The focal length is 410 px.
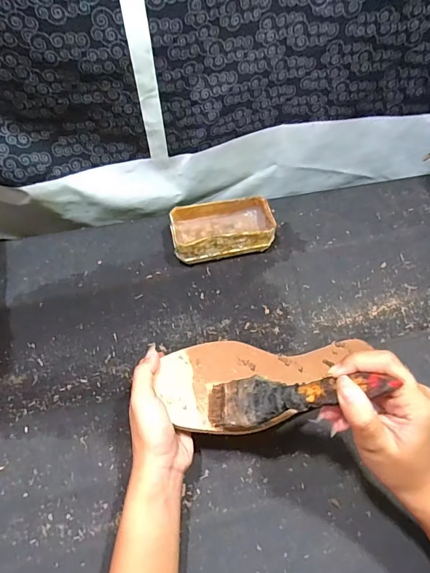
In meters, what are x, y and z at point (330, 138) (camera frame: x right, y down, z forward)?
(0.220, -0.283, 0.779)

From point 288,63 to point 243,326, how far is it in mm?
433

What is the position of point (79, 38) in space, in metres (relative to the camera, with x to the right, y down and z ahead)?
(-0.170, -0.312, 0.514)

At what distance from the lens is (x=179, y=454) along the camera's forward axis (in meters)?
0.35

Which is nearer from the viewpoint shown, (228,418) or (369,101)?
(228,418)

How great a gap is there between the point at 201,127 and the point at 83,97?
18.6 cm

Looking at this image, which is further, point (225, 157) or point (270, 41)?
point (225, 157)

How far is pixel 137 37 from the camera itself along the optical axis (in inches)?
20.83

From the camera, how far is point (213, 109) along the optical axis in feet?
2.13

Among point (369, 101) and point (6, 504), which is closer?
point (6, 504)

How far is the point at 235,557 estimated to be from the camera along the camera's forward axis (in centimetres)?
35.1

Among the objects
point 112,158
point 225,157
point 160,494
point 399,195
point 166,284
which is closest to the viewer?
point 160,494

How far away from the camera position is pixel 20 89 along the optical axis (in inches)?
21.95

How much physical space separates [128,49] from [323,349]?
45.4cm

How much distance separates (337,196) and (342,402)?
38.2cm

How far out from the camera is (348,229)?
548 mm

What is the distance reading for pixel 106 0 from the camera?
1.602 feet

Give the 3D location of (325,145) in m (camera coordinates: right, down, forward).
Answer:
(0.214, -0.274, 0.792)

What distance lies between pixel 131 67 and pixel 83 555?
0.57m

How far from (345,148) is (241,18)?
1.120 ft

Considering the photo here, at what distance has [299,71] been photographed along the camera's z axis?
657 mm

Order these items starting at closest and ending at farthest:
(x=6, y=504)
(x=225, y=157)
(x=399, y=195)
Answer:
(x=6, y=504)
(x=399, y=195)
(x=225, y=157)

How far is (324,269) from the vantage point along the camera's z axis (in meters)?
0.53
